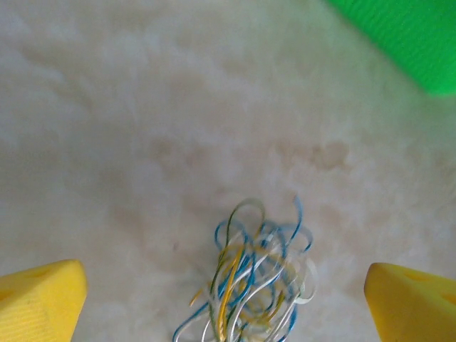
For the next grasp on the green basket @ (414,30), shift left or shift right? Right.
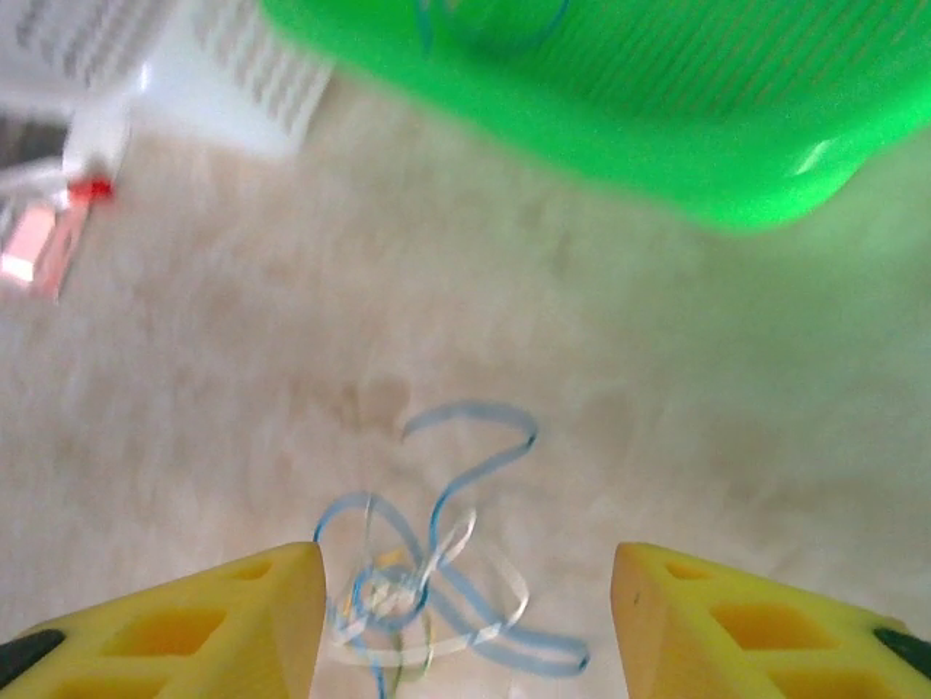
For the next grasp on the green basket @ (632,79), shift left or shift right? Right.
